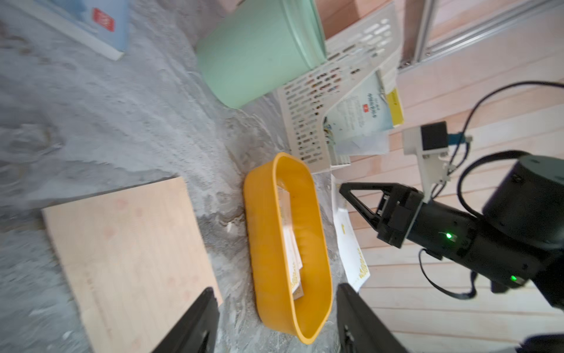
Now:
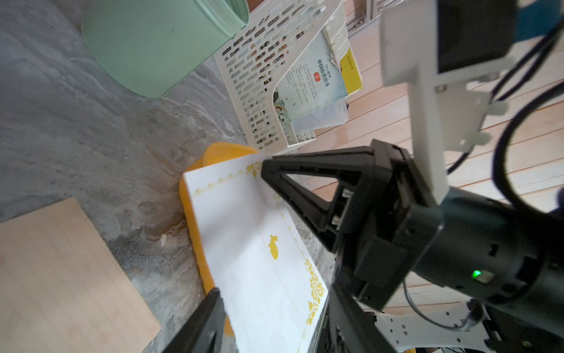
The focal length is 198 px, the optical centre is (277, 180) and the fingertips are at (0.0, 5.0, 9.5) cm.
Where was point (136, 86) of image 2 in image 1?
[225, 97]
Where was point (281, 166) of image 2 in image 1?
[352, 185]
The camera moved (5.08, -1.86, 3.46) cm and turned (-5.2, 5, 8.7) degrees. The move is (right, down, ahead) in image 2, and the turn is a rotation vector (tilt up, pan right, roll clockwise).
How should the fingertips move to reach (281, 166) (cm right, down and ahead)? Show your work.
In image 1: (352, 185)
Lens distortion: small
Without the rotation = (352, 185) rotated by (5.2, -5, -8.7) degrees = (332, 157)
Disparity in x = 332 - 281 = 51 px
Pixels from centre = 332 - 277 = 55 px
Depth = (focal length · move right - pixels from centre · move ahead) / disparity = (198 · 5.08 - 55 · 3.46) / 51 = (1005.84 - 190.3) / 51 = 815.54 / 51 = 16.0 cm
Right of the camera = (x - centre x) · depth / focal length = (281 - 277) · 16.0 / 198 = 0.3 cm
Down from the camera = (y - centre y) · depth / focal length = (166 - 180) · 16.0 / 198 = -1.1 cm
Offset = (right, down, depth) - fingertips = (0.3, -1.1, 16.0) - (0.0, 5.0, 9.5) = (0.3, -6.1, 6.5) cm
Between the fingers? no
